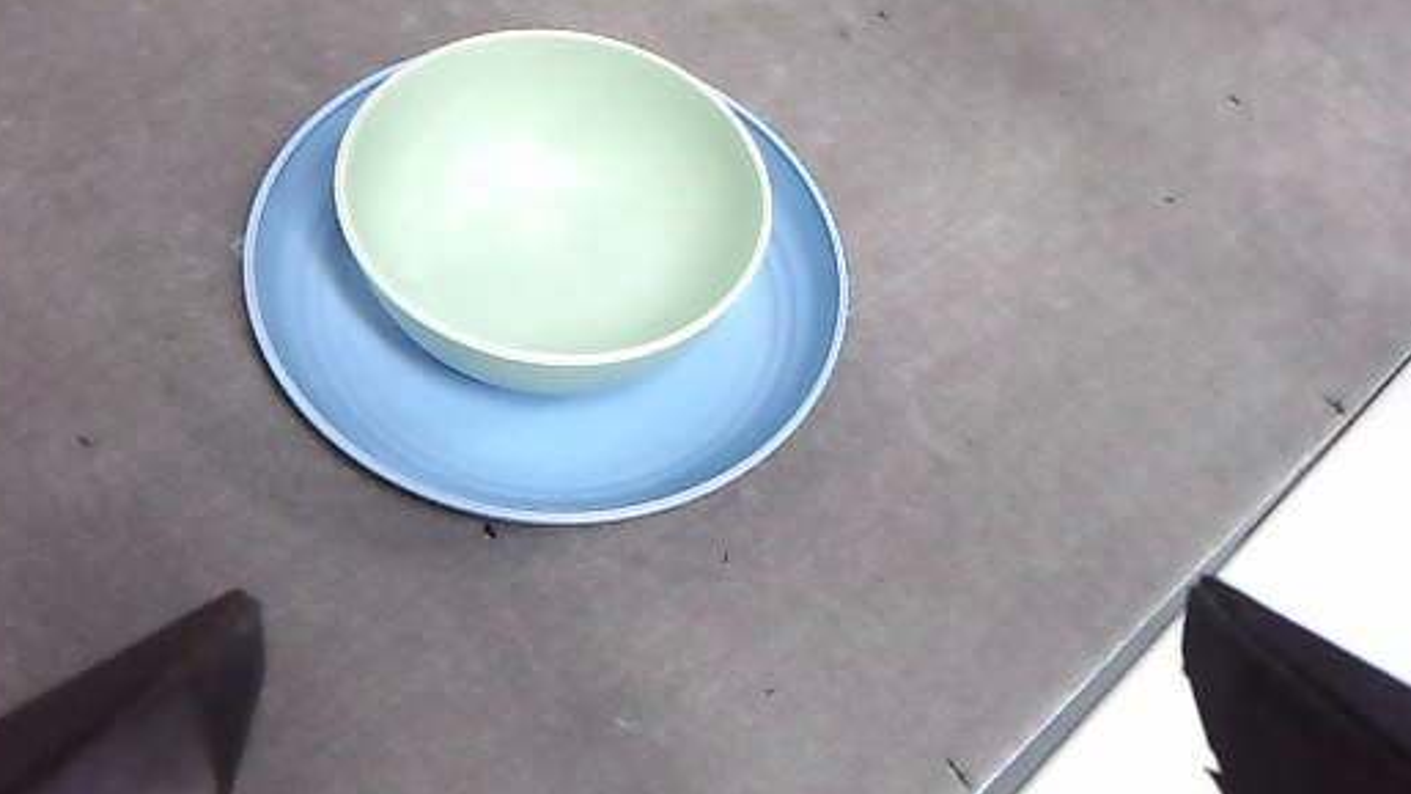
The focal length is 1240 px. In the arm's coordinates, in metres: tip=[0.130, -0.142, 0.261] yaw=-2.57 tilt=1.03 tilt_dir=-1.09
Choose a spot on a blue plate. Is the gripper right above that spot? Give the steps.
Blue plate: pixel (638, 449)
Where the gripper would land: below the image
Error right in the image ≈ 0.004 m
Error up in the image ≈ 0.164 m
Image right, in the arm's axes = (cos(yaw), sin(yaw)) = (cos(-2.57), sin(-2.57)) = (-0.841, -0.541)
Image up, in the arm's axes = (-sin(yaw), cos(yaw)) = (0.541, -0.841)
Move = error right × image right + error up × image up = 0.004 × (-0.841, -0.541) + 0.164 × (0.541, -0.841) = (0.085, -0.140) m
New position = tip + move = (0.130, -0.142) + (0.085, -0.140) = (0.215, -0.282) m
Length of the move = √(0.085² + (-0.140)²) = 0.164 m
Lined up (within 0.02 m)? 0.164 ≥ 0.02, so no
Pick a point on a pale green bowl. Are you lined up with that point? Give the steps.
Pale green bowl: pixel (553, 201)
Where the gripper would land: below the image
Error right in the image ≈ -0.033 m
Error up in the image ≈ 0.267 m
Image right, in the arm's axes = (cos(yaw), sin(yaw)) = (cos(-2.57), sin(-2.57)) = (-0.841, -0.541)
Image up, in the arm's axes = (-sin(yaw), cos(yaw)) = (0.541, -0.841)
Move = error right × image right + error up × image up = -0.033 × (-0.841, -0.541) + 0.267 × (0.541, -0.841) = (0.172, -0.207) m
New position = tip + move = (0.130, -0.142) + (0.172, -0.207) = (0.302, -0.349) m
Length of the move = √(0.172² + (-0.207)²) = 0.269 m
Lined up (within 0.02 m)? 0.269 ≥ 0.02, so no
